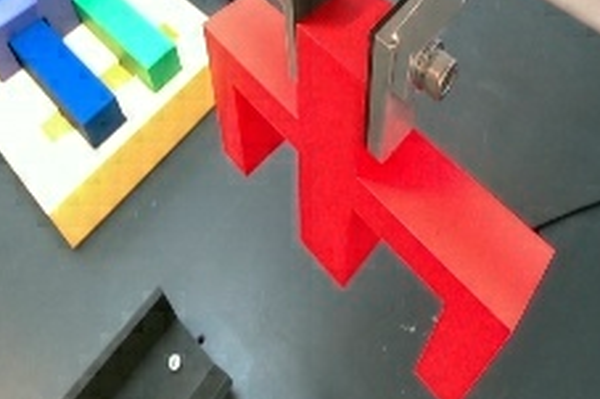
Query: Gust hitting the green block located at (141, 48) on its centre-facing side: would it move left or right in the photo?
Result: left
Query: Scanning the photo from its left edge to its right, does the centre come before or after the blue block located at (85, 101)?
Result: after
